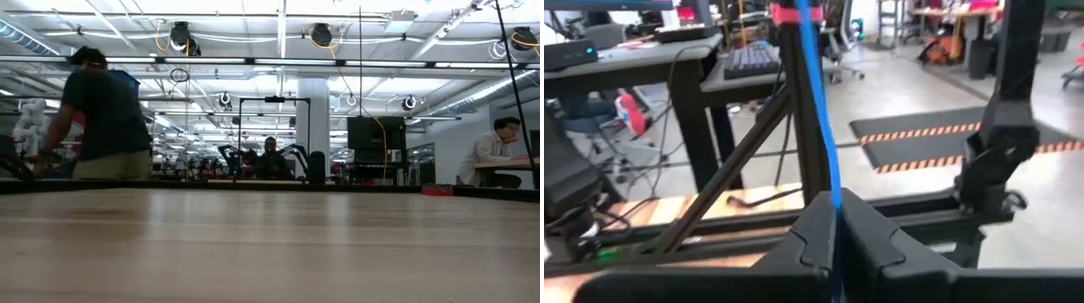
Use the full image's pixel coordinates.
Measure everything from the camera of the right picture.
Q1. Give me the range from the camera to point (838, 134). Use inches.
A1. 102.0 in.

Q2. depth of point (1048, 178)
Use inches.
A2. 73.6 in.

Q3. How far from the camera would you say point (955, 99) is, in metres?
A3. 3.186 m.

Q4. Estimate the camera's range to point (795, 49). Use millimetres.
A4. 337 mm.

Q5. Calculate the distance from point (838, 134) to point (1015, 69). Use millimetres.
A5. 2206 mm.

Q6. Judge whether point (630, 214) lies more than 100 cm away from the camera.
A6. No.

